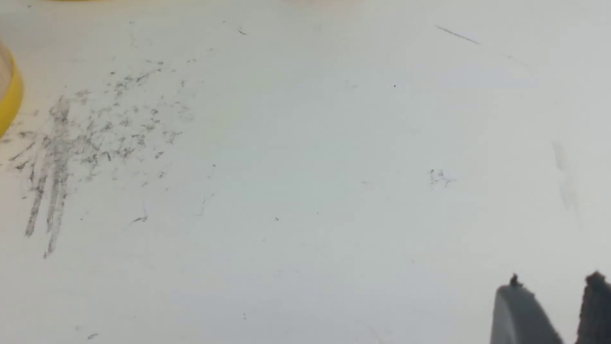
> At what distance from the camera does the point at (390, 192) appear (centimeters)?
30.7 centimeters
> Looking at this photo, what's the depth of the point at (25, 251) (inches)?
12.2 inches
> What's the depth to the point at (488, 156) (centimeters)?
31.7 centimeters
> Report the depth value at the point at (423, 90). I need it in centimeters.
37.1 centimeters
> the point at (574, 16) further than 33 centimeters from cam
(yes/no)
yes
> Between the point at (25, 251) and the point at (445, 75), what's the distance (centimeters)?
26.9 centimeters
